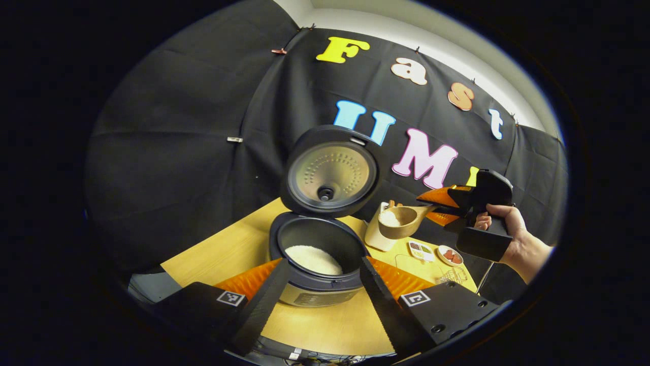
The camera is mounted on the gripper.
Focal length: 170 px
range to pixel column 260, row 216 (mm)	583
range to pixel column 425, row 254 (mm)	626
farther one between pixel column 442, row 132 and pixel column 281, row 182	pixel column 442, row 132
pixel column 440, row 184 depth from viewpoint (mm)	782
